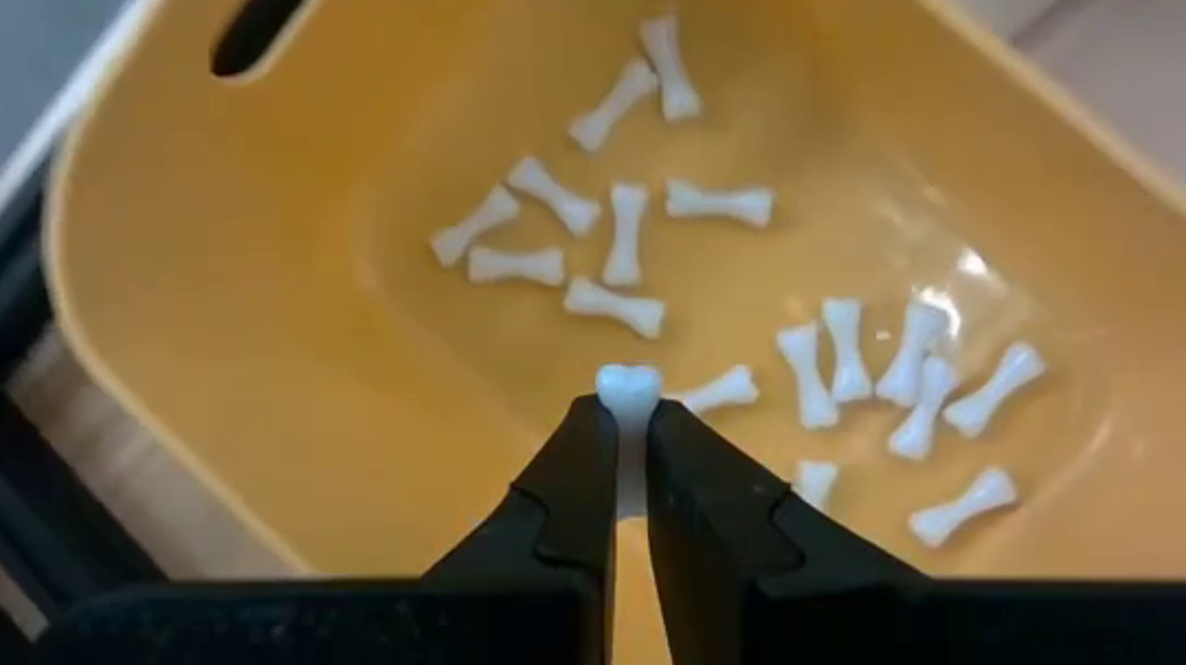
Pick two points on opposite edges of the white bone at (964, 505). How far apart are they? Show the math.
True size: about 2.5 cm
Endpoints: (916, 534), (1011, 479)
Apparent size = sqrt((1011 - 916)^2 + (534 - 479)^2) = 110 px
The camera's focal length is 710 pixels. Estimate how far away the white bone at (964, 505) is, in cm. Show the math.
Depth = focal length * true size / apparent size = 710 * 2.5 / 110 = 16.1 cm
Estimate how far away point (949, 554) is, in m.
0.169
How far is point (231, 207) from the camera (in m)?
0.148
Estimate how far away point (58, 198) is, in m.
0.117
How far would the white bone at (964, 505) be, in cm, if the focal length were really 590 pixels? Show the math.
Depth = focal length * true size / apparent size = 590 * 2.5 / 110 = 13.4 cm
